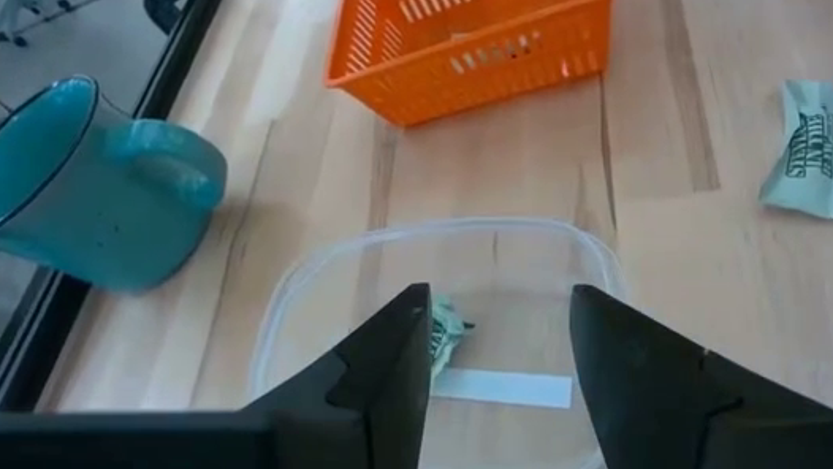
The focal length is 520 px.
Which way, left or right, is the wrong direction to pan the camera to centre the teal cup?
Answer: Right.
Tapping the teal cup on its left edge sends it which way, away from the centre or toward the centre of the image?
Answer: Toward the centre.
